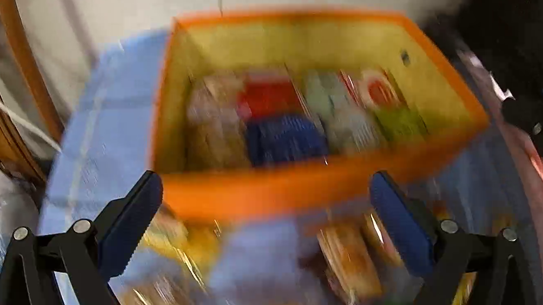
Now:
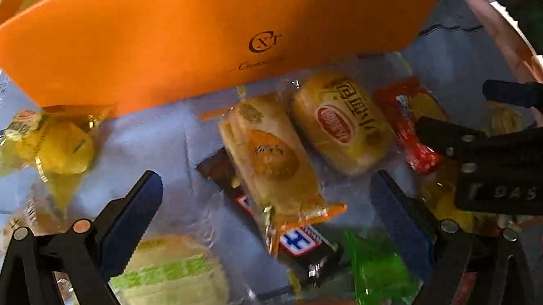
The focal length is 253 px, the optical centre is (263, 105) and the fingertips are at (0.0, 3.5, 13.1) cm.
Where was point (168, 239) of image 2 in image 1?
out of view
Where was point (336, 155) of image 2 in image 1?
[389, 258]
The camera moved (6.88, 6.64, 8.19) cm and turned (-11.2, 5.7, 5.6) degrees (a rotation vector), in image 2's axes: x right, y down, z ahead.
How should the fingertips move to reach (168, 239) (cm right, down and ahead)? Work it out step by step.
In image 1: out of view, so can't triangulate
Depth ≈ 12.2 cm
Right of the camera ≈ -5.4 cm
Down from the camera ≈ 7.6 cm
Offset = (right, down, depth) − fingertips = (-5.4, 7.6, 12.2) − (0.0, 3.5, 13.1) = (-5.4, 4.1, -0.9) cm
Would the fingertips close on that exact spot? no
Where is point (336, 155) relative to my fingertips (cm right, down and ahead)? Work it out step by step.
In image 1: (389, 258)
Lens distortion: too large to triangulate
Depth ≈ 13.5 cm
Right of the camera ≈ 4.1 cm
Down from the camera ≈ 2.8 cm
Offset = (right, down, depth) − fingertips = (4.1, 2.8, 13.5) − (0.0, 3.5, 13.1) = (4.1, -0.7, 0.4) cm
Would the fingertips close on that exact spot? maybe
